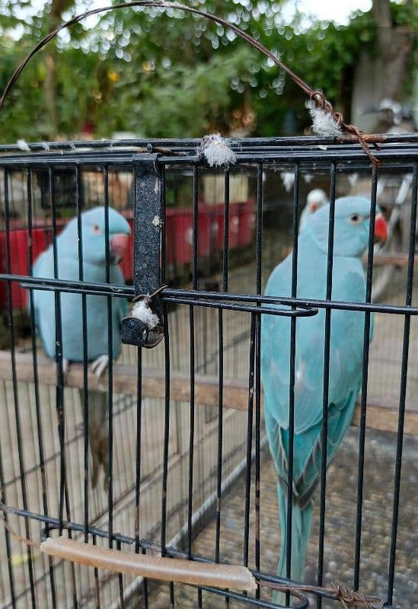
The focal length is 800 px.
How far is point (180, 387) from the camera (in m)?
0.65
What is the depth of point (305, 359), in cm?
65.6
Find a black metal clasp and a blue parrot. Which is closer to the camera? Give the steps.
Black metal clasp: pixel (145, 256), depth ≈ 49.5 cm
Blue parrot: pixel (313, 361), depth ≈ 65.6 cm
Comparison: 49.5 < 65.6
Answer: black metal clasp
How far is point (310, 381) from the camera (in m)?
0.66
